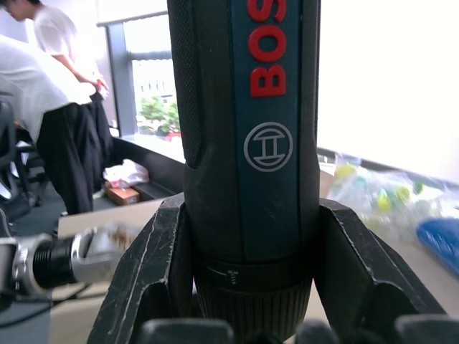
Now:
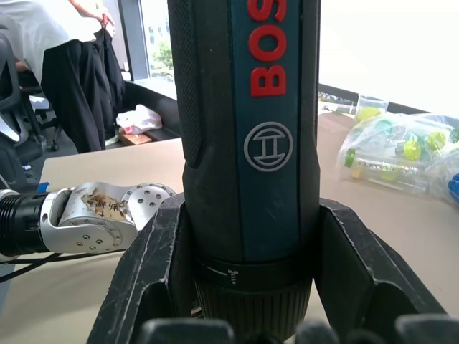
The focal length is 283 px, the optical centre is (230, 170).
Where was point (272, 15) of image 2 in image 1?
on the gripper
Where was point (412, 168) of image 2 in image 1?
[386, 219]
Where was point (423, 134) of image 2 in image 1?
[391, 189]
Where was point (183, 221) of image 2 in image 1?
on the gripper
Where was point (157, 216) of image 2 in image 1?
on the gripper
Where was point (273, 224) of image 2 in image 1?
on the gripper
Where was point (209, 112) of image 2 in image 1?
on the gripper
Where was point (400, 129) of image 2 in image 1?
[372, 185]
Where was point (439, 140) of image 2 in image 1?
[405, 195]
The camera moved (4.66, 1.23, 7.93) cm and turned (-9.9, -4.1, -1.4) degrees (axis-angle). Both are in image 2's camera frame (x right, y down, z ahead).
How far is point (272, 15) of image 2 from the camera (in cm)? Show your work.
In image 1: it moves with the camera, so can't triangulate
Depth ≈ 5.8 cm
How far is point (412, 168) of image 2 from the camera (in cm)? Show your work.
In image 1: (386, 219)
Lens distortion: small
Corrected for the turn = (386, 219) rotated by (9.9, 4.1, 1.4) degrees = (410, 175)
Parallax in y = 175 - 168 = 7 px, too small to triangulate
Depth ≈ 46.5 cm
